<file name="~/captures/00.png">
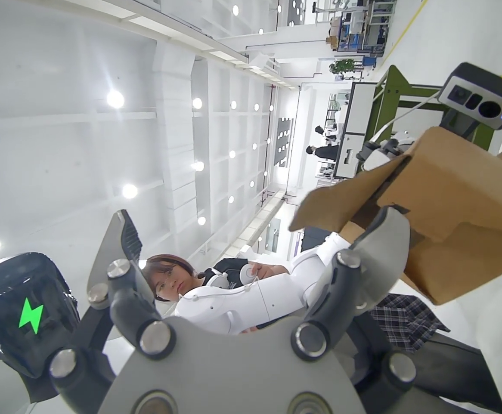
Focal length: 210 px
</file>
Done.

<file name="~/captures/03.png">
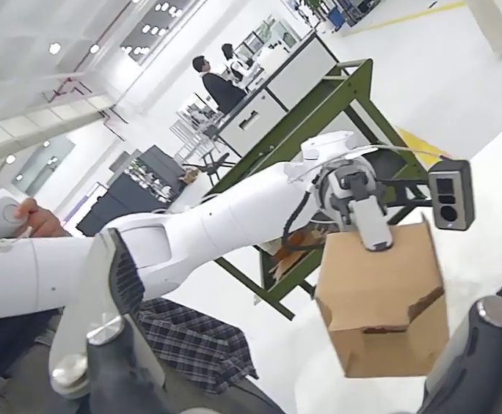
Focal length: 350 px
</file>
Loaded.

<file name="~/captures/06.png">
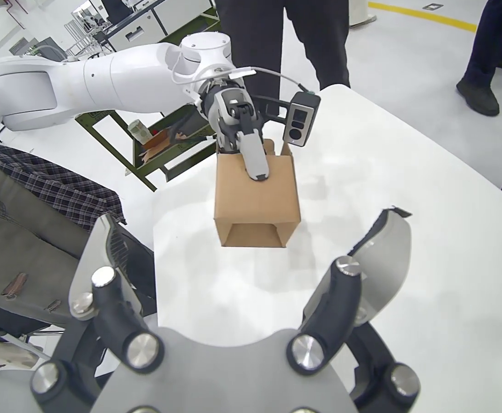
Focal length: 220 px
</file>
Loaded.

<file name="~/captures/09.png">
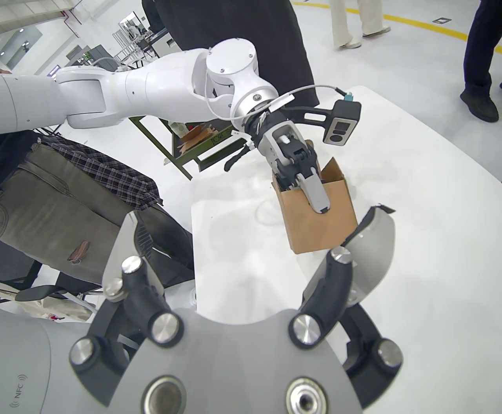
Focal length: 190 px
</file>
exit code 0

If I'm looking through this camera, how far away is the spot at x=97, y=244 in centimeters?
Approximately 56 cm
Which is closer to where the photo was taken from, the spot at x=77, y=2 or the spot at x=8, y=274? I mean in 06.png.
The spot at x=8, y=274
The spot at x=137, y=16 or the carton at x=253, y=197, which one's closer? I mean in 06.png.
The carton at x=253, y=197
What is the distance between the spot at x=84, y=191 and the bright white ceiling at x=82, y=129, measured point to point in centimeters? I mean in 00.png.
Approximately 109 cm
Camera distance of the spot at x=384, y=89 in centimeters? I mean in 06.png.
Approximately 132 cm
